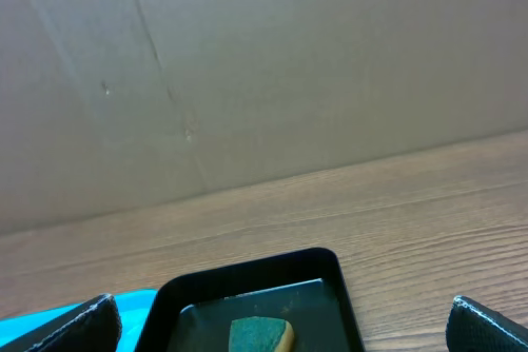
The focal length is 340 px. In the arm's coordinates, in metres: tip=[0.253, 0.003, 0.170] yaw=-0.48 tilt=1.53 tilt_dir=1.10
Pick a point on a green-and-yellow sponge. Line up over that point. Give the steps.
Green-and-yellow sponge: at (258, 346)
Where the gripper would land: below the picture
Offset right in the picture ≈ -0.055 m
Offset up in the picture ≈ 0.120 m
Picture right, in the arm's axes = (cos(yaw), sin(yaw)) = (cos(-0.48), sin(-0.48)) = (0.887, -0.462)
Picture up, in the arm's axes = (-sin(yaw), cos(yaw)) = (0.462, 0.887)
Move = offset right · picture right + offset up · picture up = -0.055 · (0.887, -0.462) + 0.120 · (0.462, 0.887) = (0.007, 0.132) m
Goal = tip + move = (0.253, 0.003) + (0.007, 0.132) = (0.260, 0.135) m
Length of the move = √(0.007² + 0.132²) = 0.132 m
Lined up before the move (within 0.02 m)? 0.132 ≥ 0.02, so no
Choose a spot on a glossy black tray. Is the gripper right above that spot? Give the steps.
Glossy black tray: at (253, 273)
Where the gripper would land: below the picture
Offset right in the picture ≈ -0.067 m
Offset up in the picture ≈ 0.213 m
Picture right, in the arm's axes = (cos(yaw), sin(yaw)) = (cos(-0.48), sin(-0.48)) = (0.887, -0.462)
Picture up, in the arm's axes = (-sin(yaw), cos(yaw)) = (0.462, 0.887)
Move = offset right · picture right + offset up · picture up = -0.067 · (0.887, -0.462) + 0.213 · (0.462, 0.887) = (0.039, 0.220) m
Goal = tip + move = (0.253, 0.003) + (0.039, 0.220) = (0.292, 0.223) m
Length of the move = √(0.039² + 0.220²) = 0.223 m
Lined up (within 0.02 m)? 0.223 ≥ 0.02, so no
